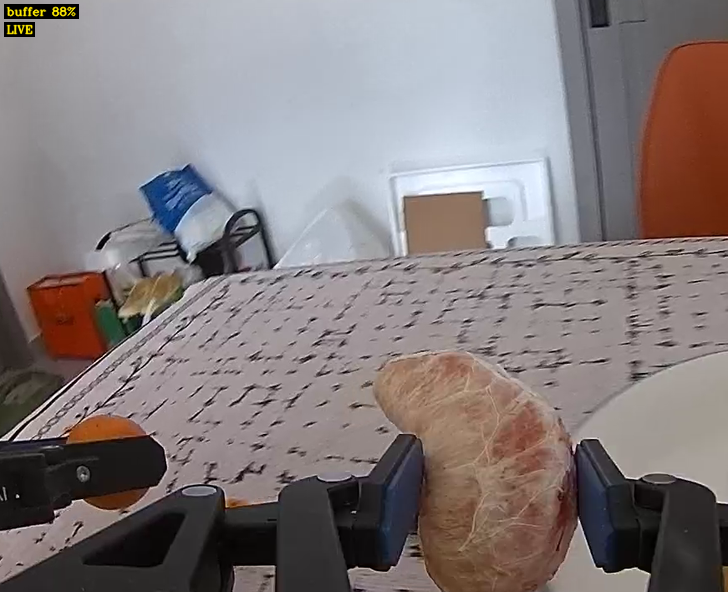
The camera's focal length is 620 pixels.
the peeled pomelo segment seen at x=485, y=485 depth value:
0.4ft
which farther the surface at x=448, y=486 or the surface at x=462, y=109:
The surface at x=462, y=109
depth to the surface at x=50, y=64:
6.9ft
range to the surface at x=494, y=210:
5.7ft
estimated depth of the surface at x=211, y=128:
6.5ft
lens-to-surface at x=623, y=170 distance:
5.1ft
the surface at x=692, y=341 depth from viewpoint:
1.1ft
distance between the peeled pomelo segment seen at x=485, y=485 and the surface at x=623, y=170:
5.4ft
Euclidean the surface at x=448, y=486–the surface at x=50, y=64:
8.3ft
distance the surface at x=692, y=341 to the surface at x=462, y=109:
4.8ft
